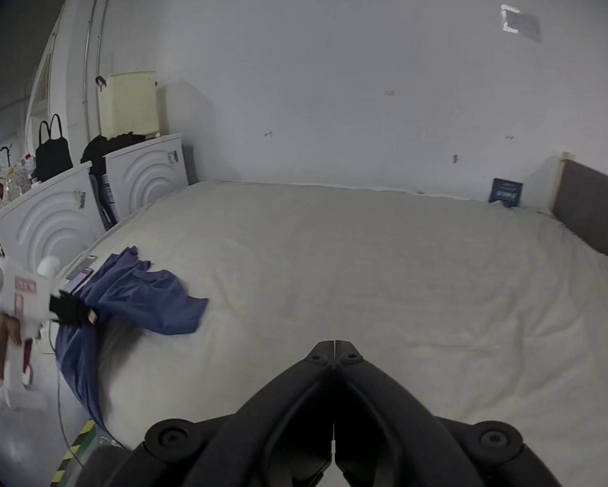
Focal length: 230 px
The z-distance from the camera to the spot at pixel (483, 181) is 35.2 inches.
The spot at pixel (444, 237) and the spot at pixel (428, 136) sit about 23.6 inches from each other.
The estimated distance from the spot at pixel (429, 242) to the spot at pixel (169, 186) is 56.7 inches.
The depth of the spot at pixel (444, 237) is 24.0 inches.
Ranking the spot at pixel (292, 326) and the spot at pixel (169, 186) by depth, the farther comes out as the spot at pixel (169, 186).
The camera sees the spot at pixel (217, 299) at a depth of 18.2 inches.
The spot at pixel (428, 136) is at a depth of 36.0 inches.
